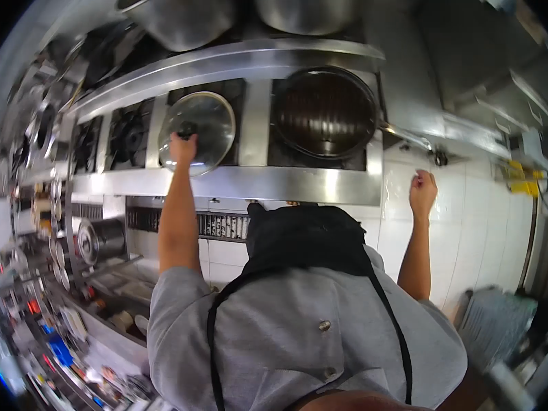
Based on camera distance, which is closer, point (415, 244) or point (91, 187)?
point (415, 244)

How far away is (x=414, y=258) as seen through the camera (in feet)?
1.32

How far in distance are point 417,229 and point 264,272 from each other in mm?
390

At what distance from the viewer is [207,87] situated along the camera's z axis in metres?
0.62

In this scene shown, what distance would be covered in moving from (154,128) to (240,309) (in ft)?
2.39

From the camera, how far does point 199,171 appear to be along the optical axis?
65.3cm

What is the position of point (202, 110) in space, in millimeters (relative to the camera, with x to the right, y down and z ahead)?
(-283, -374, 729)

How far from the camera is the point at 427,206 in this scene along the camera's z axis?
415 millimetres

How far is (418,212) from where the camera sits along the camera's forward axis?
0.42 metres

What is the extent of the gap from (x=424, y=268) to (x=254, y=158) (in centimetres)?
56.2

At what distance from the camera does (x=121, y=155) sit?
703mm

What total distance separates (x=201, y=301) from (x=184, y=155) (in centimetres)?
37.9

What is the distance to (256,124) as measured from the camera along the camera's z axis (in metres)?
0.63

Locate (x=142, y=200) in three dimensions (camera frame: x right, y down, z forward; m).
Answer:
(-1.048, -0.044, 1.438)

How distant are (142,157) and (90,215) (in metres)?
1.91

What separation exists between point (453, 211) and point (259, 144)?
161.0 cm

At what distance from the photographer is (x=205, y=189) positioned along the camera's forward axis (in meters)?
0.88

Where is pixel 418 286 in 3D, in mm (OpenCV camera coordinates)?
(323, 180, 362)

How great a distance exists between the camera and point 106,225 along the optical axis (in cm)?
116.2
